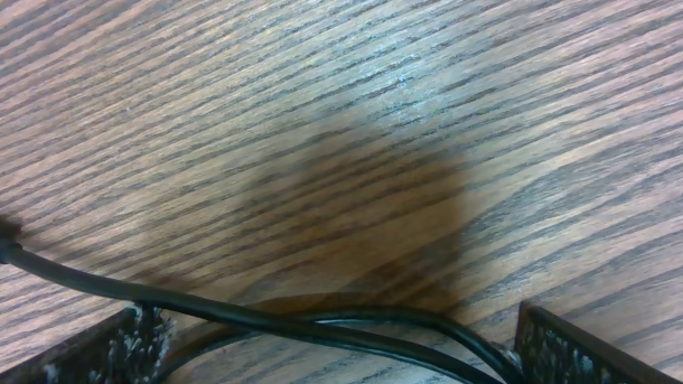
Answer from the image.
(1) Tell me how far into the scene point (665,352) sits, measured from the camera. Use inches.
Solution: Somewhere near 3.7 inches.
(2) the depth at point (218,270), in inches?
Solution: The depth is 4.2 inches.
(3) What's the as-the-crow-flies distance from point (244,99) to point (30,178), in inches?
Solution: Around 2.8 inches.
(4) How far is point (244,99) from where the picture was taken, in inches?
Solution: Close to 4.0 inches.
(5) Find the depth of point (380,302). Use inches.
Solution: The camera is 4.0 inches from point (380,302).
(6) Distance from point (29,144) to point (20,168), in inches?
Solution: About 0.3 inches.
